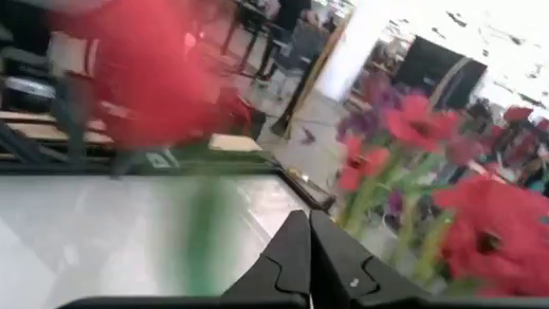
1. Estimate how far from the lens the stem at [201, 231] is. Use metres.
0.554 m
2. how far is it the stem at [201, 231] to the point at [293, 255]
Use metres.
0.508 m
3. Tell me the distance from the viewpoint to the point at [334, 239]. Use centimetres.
8.2 cm
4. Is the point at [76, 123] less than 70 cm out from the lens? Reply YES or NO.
YES
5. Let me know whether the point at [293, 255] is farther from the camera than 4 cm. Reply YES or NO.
YES
